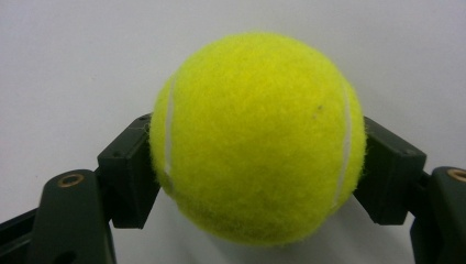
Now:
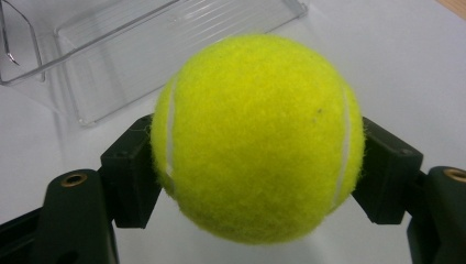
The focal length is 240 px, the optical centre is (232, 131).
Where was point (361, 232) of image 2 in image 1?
hidden
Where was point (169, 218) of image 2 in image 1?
out of view
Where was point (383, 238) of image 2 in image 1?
hidden
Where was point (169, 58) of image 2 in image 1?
out of view
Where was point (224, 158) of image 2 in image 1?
moved
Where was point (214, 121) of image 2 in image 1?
moved
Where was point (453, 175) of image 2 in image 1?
on the gripper
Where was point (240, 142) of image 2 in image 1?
moved
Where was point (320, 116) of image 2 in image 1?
moved
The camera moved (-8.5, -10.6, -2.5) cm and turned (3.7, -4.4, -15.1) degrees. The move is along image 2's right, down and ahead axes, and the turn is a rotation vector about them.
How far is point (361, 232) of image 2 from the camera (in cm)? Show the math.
In image 1: hidden, so can't triangulate
Estimated depth ≈ 16.6 cm
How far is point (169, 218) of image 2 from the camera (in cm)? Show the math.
In image 1: out of view, so can't triangulate
Estimated depth ≈ 18.6 cm
